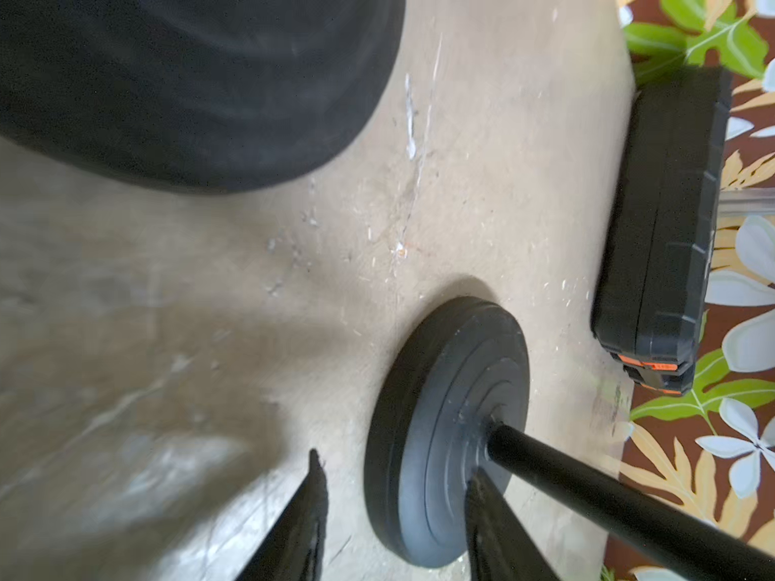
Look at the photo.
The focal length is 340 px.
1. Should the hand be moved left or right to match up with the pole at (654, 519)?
Right.
